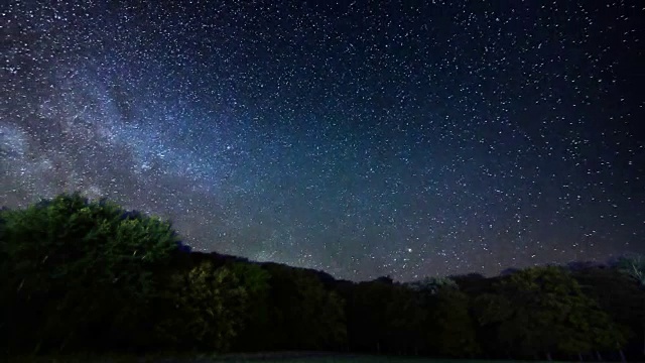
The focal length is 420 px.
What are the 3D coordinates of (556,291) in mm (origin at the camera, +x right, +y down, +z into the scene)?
(22148, 10431, 40000)

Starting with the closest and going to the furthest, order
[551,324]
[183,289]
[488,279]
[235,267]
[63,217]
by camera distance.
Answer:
1. [63,217]
2. [183,289]
3. [235,267]
4. [551,324]
5. [488,279]

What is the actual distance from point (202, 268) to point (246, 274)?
463cm

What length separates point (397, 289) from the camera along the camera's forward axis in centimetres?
4684

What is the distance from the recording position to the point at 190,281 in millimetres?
27094

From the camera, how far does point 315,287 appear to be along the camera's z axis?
4050 centimetres

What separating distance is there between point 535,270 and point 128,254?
3675cm

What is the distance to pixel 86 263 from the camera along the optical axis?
21578mm

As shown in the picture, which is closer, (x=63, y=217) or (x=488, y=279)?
(x=63, y=217)

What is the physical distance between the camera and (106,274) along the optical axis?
22.1 m

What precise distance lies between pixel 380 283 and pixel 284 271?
48.4 feet

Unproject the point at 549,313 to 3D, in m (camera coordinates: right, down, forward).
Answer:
(20.84, 12.06, 38.81)

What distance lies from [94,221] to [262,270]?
44.9ft

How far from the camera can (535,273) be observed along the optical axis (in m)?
41.4

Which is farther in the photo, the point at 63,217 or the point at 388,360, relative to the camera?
the point at 388,360

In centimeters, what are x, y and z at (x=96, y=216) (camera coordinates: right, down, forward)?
(-1241, 191, 2320)

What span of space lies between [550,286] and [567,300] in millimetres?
1888

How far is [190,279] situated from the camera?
27.1 metres

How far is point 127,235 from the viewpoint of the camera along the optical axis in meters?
23.7

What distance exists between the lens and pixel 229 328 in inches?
1093

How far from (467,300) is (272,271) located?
2178 centimetres

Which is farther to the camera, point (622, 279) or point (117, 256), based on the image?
point (622, 279)

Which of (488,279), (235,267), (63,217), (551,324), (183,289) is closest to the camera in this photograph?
(63,217)
